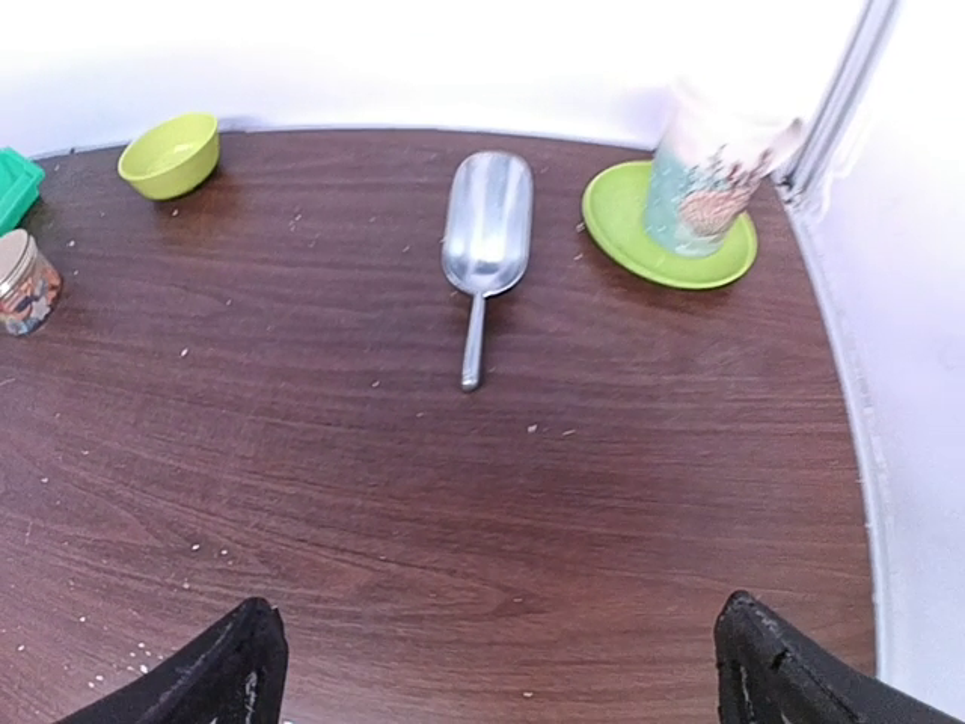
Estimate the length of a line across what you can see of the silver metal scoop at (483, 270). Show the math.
Actual span ~ 5.6 cm
Opposite edges: (442, 265), (523, 275)
Apparent span = sqrt((523 - 442)**2 + (275 - 265)**2) = 82 px
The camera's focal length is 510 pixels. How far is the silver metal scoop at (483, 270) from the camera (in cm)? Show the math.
Depth = focal length * actual span / apparent span = 510 * 5.6 / 82 = 34.8 cm
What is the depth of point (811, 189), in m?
0.472
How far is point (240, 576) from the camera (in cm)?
26.4
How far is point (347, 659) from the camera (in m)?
0.244
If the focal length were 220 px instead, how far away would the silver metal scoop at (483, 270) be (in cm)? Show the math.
Depth = focal length * actual span / apparent span = 220 * 5.6 / 82 = 15.0 cm
